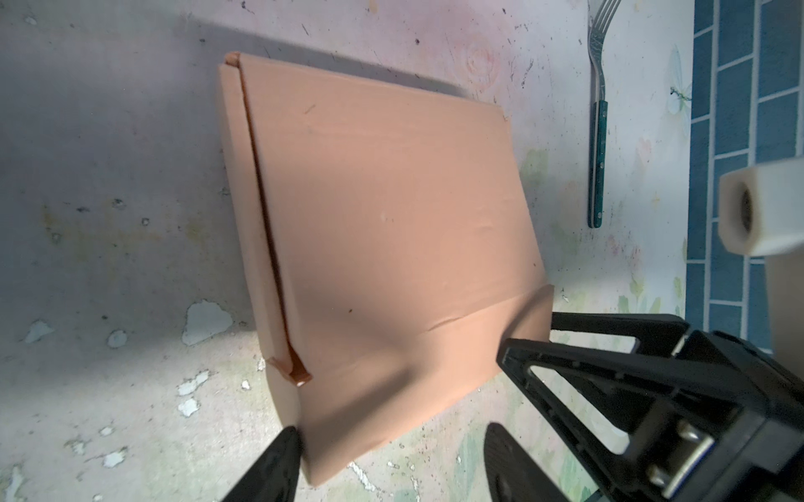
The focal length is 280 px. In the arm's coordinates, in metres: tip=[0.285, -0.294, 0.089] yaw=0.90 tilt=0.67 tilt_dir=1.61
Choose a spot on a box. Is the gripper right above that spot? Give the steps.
Box: pixel (392, 260)
Spot straight below the gripper: (371, 419)
Offset right in the picture ≈ 0.013 m
Offset up in the picture ≈ 0.055 m
Picture right, in the arm's axes = (cos(yaw), sin(yaw)) = (cos(0.90), sin(0.90)) = (0.622, 0.783)
Picture up, in the arm's axes = (-sin(yaw), cos(yaw)) = (-0.783, 0.622)
Move = offset right · picture right + offset up · picture up = 0.013 · (0.622, 0.783) + 0.055 · (-0.783, 0.622) = (-0.035, 0.044) m
Goal = tip + move = (0.285, -0.294) + (-0.035, 0.044) = (0.250, -0.250) m
Distance to move = √((-0.035)² + 0.044²) = 0.056 m
Lined up (within 0.02 m)? 0.056 ≥ 0.02, so no
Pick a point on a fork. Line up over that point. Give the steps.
Fork: pixel (599, 28)
Spot straight below the gripper: (371, 419)
Offset right in the picture ≈ 0.287 m
Offset up in the picture ≈ 0.272 m
Picture right, in the arm's axes = (cos(yaw), sin(yaw)) = (cos(0.90), sin(0.90)) = (0.622, 0.783)
Picture up, in the arm's axes = (-sin(yaw), cos(yaw)) = (-0.783, 0.622)
Move = offset right · picture right + offset up · picture up = 0.287 · (0.622, 0.783) + 0.272 · (-0.783, 0.622) = (-0.034, 0.394) m
Goal = tip + move = (0.285, -0.294) + (-0.034, 0.394) = (0.251, 0.100) m
Distance to move = √((-0.034)² + 0.394²) = 0.395 m
Lined up before moving (within 0.02 m)? 0.395 ≥ 0.02, so no
